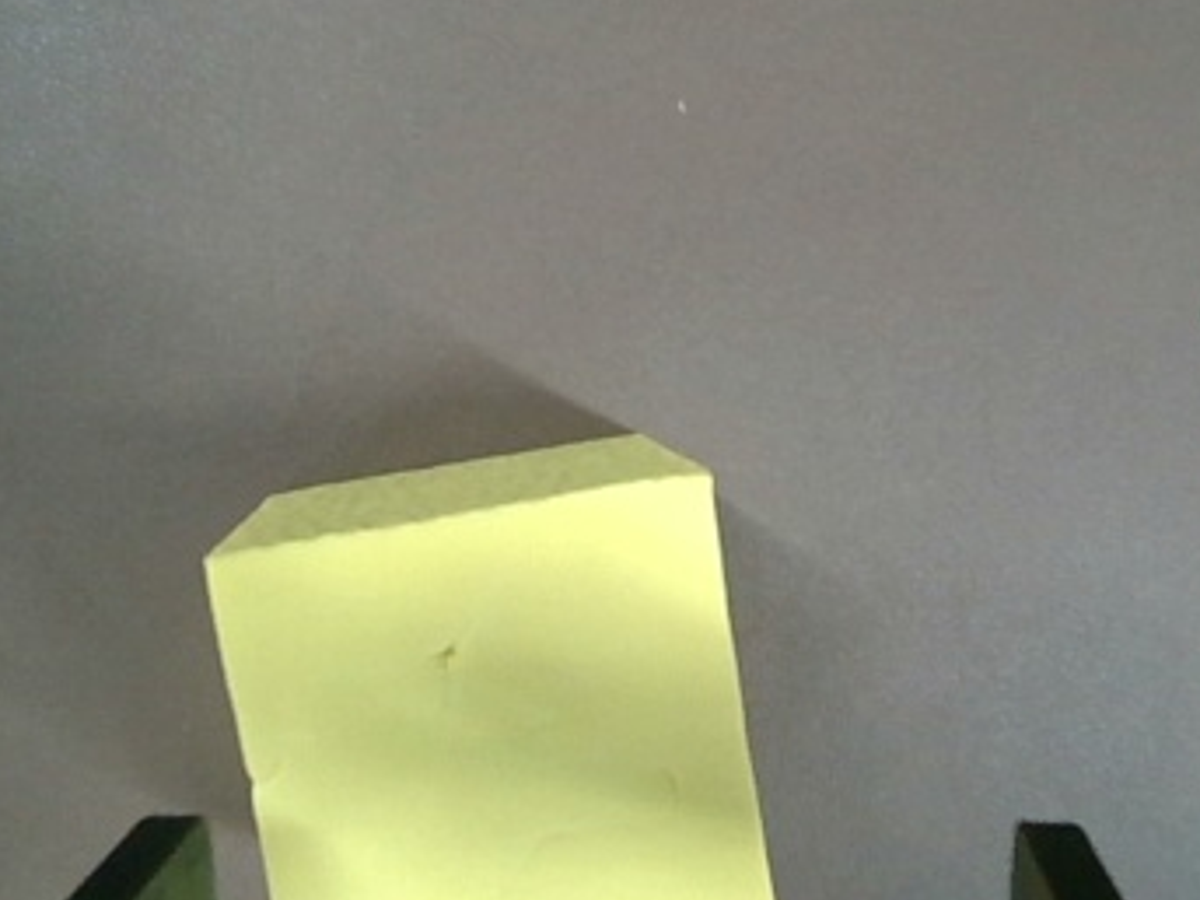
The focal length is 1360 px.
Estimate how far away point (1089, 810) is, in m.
0.24
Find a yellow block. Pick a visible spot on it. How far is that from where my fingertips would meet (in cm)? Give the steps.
Where the fingertips would meet: pixel (611, 899), depth ≈ 16.4 cm
Yellow block: pixel (481, 653), depth ≈ 16.0 cm
Ahead = object depth - fingertip depth = 16.0 - 16.4 = -0.4 cm
Right of the fingertips ≈ -1.5 cm
Down from the fingertips ≈ -3.1 cm
Straight-line distance = √(ahead² + right² + down²) = √((-0.4)² + (-1.5)² + (-3.1)²) = 3.5 cm
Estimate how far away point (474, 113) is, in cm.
21.8
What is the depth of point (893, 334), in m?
0.23
